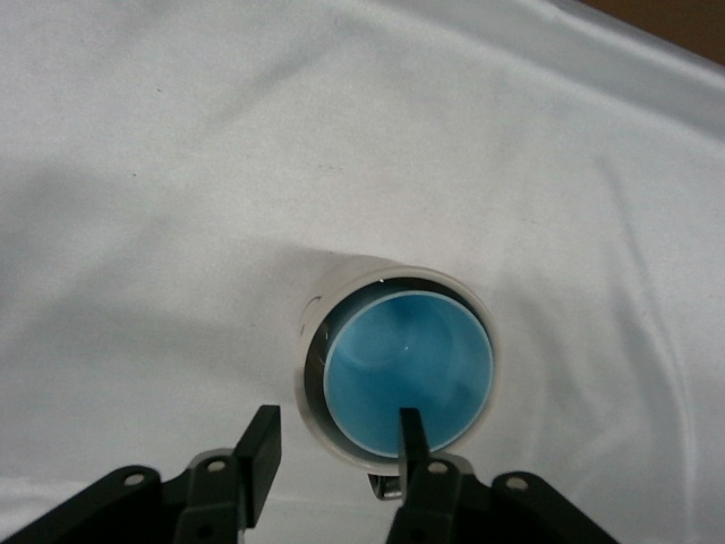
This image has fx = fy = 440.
fingertip-to-blue cup at pixel 408,368 lateral offset: Right: 3.4 centimetres
gripper-frame vertical shift to the white mug at pixel 309,381: Up: 1.7 centimetres
the white mug at pixel 309,381 offset left or right of the fingertips: Left: 1.3 centimetres
the white mug at pixel 309,381 approach-axis distance ahead of gripper: 2.0 centimetres
